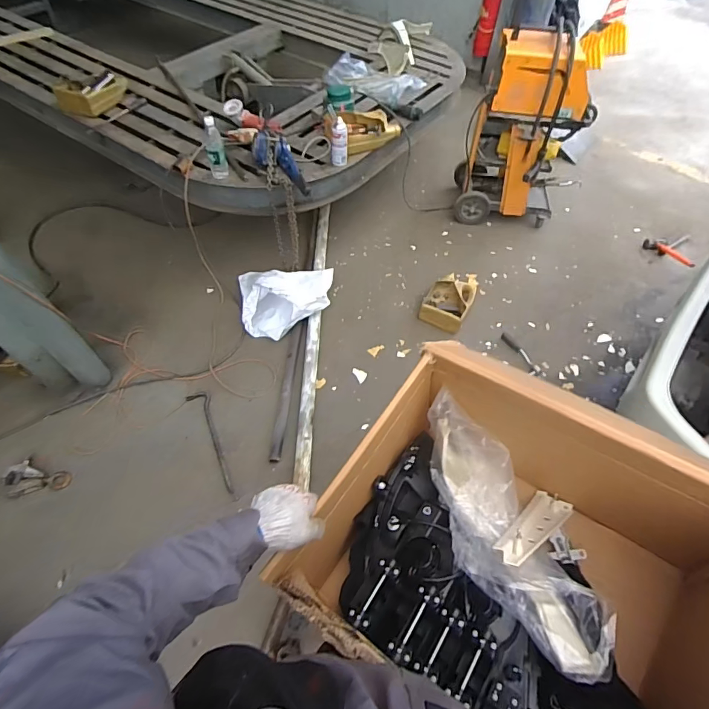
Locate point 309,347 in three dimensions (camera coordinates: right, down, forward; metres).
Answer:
(-0.196, -0.030, 1.851)

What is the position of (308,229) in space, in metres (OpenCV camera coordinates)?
(-0.249, -0.673, 2.299)

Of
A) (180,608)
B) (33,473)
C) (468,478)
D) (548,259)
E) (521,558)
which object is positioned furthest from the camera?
(548,259)

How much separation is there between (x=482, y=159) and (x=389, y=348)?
121.5 cm

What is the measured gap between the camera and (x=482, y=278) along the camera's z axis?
2.19 m

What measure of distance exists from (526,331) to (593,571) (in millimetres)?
1338

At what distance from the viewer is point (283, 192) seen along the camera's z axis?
1.75 metres

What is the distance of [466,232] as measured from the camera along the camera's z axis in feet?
7.89

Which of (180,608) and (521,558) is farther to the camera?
(521,558)

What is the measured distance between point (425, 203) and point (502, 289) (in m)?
0.73

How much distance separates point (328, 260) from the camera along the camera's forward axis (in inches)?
85.49

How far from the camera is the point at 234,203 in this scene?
6.154 ft

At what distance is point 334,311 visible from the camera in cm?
198.9

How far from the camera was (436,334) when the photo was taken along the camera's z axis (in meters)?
1.93

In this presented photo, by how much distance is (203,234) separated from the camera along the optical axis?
6.303 ft

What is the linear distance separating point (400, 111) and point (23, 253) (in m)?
1.86

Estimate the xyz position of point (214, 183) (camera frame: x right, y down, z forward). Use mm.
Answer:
(-582, -711, 1774)

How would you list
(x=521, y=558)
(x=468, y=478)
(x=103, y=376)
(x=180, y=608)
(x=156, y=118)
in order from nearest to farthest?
1. (x=180, y=608)
2. (x=521, y=558)
3. (x=468, y=478)
4. (x=103, y=376)
5. (x=156, y=118)

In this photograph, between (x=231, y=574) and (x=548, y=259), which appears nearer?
(x=231, y=574)

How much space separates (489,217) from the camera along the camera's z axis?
7.967 ft

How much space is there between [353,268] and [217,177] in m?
0.75

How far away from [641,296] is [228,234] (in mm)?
2045

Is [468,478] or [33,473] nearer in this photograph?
[468,478]
